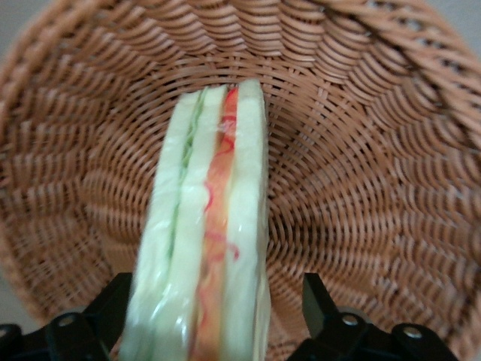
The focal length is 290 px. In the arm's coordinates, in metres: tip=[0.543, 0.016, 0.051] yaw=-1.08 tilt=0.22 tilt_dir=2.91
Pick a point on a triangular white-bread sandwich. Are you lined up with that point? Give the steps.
Triangular white-bread sandwich: at (207, 247)
Where the gripper would land: (232, 241)
Error right in the picture ≈ 0.003 m
Error up in the picture ≈ 0.042 m, ignoring height (the point only appears below the landing spot because of the viewpoint)
Picture right, in the arm's axes = (cos(yaw), sin(yaw)) = (cos(-1.08), sin(-1.08)) = (0.471, -0.882)
Picture up, in the arm's axes = (-sin(yaw), cos(yaw)) = (0.882, 0.471)
Move = error right × picture right + error up × picture up = 0.003 × (0.471, -0.882) + 0.042 × (0.882, 0.471) = (0.038, 0.017) m
Target = tip + move = (0.543, 0.016) + (0.038, 0.017) = (0.581, 0.033) m
Distance to move = √(0.038² + 0.017²) = 0.042 m
Lined up (within 0.02 m)? 0.042 ≥ 0.02, so no
